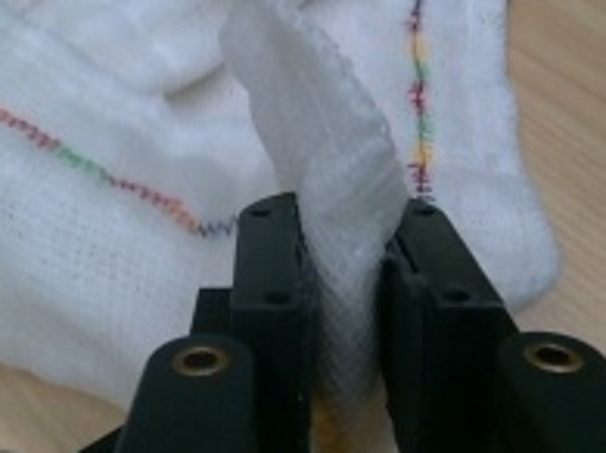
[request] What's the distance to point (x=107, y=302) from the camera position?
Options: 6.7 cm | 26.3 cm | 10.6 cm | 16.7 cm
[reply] 10.6 cm
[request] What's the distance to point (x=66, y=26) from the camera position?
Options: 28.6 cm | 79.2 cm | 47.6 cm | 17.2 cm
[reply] 17.2 cm
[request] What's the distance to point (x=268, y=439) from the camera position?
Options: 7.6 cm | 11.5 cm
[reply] 7.6 cm
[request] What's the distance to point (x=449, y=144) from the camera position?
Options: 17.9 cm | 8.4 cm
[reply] 17.9 cm
